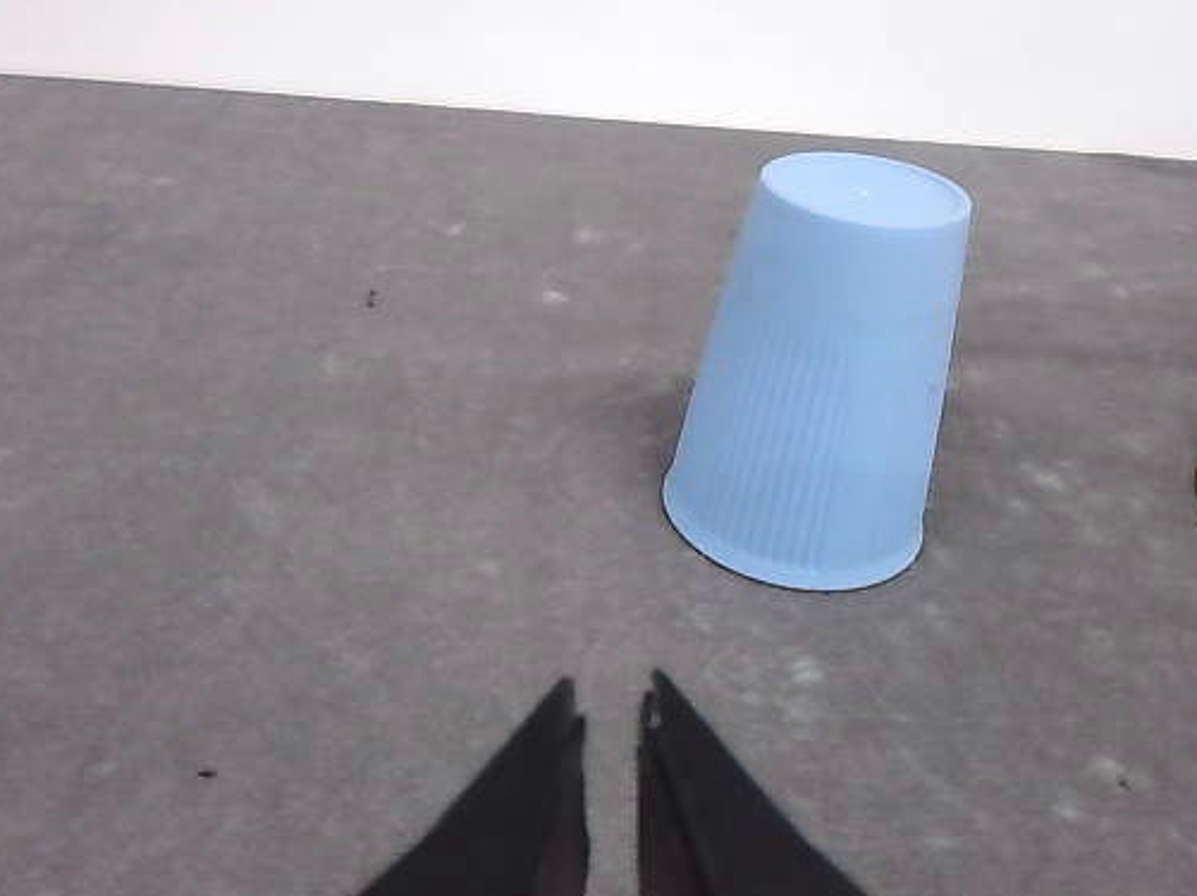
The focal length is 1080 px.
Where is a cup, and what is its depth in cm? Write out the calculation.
Position in the image: (801, 471)
Opposite edges: (781, 584), (849, 154)
Apparent size = sqrt((849 - 781)^2 + (584 - 154)^2) = 435 px
True size: about 12.5 cm
Depth = focal length * true size / apparent size = 1080 * 12.5 / 435 = 31.0 cm
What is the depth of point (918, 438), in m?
0.313
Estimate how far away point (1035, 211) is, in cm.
62.2
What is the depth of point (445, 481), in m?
0.352
